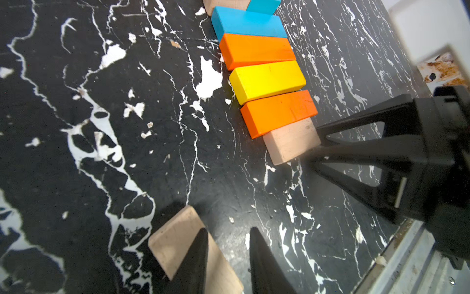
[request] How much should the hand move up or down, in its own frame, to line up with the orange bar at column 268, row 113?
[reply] up by 4.2 centimeters
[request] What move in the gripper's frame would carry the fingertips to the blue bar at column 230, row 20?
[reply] right by 0.1 centimeters / up by 11.5 centimeters / forward by 13.5 centimeters
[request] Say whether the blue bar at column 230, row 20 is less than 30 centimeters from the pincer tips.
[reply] yes
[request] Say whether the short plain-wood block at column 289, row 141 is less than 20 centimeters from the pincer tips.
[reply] yes
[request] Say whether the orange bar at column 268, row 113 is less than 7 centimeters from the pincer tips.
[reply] no
